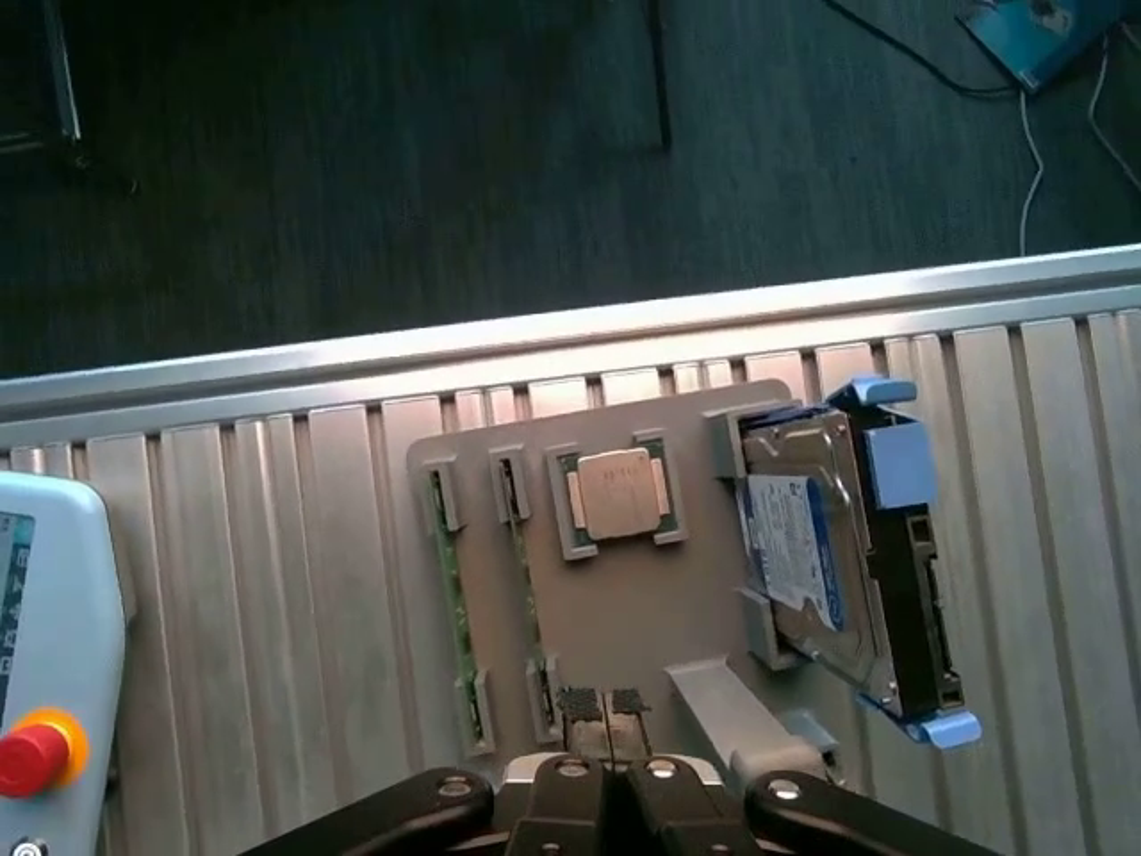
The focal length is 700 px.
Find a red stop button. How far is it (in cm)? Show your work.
Location: (32, 753)
Edge pixels: (34, 724), (34, 794)
Size in the image = 794 - 724 = 70 px
Real size ≈ 2.9 cm
Depth = focal length · real size / size in the image = 700 · 2.9 / 70 = 29.0 cm
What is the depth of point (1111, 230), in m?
1.309
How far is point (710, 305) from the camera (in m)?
0.390
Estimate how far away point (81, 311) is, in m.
1.203
